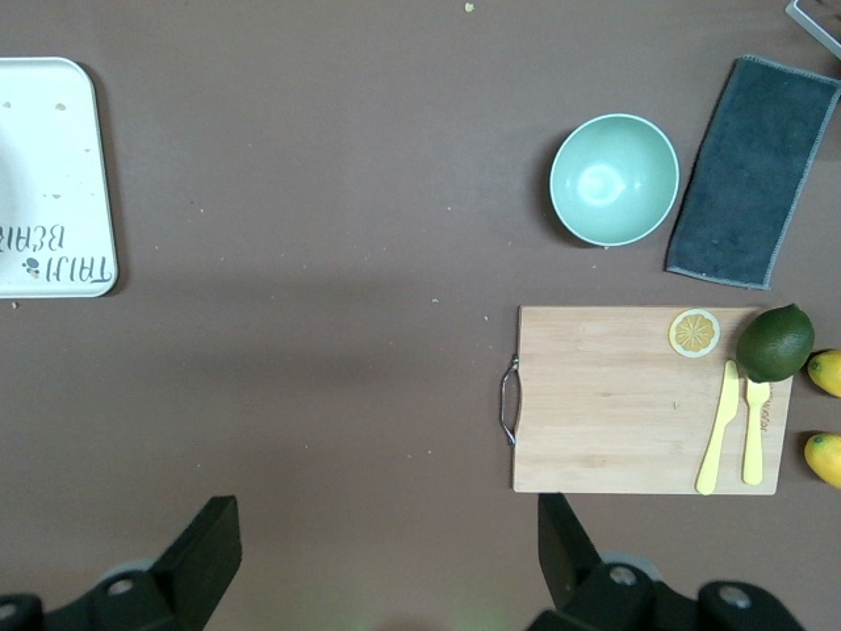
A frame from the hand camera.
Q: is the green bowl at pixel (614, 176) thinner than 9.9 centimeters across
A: No
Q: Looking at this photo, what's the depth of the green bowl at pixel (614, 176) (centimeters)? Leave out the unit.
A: 56
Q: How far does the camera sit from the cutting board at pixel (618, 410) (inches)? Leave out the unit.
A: 24
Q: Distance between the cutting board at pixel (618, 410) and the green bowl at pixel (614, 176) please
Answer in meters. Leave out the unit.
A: 0.27
